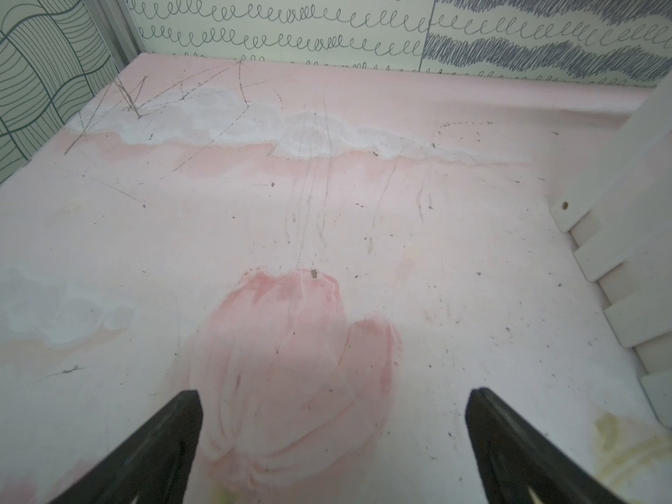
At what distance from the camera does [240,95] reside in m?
0.30

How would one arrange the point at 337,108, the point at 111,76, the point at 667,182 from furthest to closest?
the point at 111,76 > the point at 337,108 > the point at 667,182

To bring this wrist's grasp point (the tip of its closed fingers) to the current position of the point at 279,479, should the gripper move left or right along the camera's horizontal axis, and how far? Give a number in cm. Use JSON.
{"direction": "left", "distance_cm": 2.4}

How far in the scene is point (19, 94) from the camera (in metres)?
0.27

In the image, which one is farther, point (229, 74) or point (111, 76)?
point (111, 76)

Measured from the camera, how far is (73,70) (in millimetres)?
319

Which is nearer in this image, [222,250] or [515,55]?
[222,250]

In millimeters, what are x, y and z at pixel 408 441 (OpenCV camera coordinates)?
(34, 83, 135)

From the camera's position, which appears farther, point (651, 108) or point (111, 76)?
point (111, 76)

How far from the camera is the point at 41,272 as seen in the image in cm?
17.8

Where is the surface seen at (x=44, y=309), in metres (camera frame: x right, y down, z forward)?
(-0.171, 0.032, 0.165)

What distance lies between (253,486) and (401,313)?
0.351 ft

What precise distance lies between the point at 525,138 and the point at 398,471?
0.29 meters

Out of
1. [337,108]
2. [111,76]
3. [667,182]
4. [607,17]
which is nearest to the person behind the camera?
[667,182]

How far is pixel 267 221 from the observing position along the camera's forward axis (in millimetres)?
207

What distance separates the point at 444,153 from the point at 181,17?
0.37 metres

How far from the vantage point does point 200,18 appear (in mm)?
351

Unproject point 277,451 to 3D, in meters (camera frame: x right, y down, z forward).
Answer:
(-0.027, 0.086, 0.132)

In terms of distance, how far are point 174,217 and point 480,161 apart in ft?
0.84

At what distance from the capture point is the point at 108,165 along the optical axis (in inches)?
9.23

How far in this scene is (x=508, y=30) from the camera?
1.100ft

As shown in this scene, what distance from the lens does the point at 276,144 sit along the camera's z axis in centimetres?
25.6

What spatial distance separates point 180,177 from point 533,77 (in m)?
0.44

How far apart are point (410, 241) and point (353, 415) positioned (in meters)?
0.11

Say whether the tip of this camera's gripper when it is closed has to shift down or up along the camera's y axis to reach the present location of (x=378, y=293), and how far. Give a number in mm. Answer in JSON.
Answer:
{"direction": "up", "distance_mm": 24}

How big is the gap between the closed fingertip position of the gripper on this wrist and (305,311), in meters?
0.08

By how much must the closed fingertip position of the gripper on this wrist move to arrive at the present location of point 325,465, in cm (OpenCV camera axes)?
(-0.4, 4.2, 3.3)
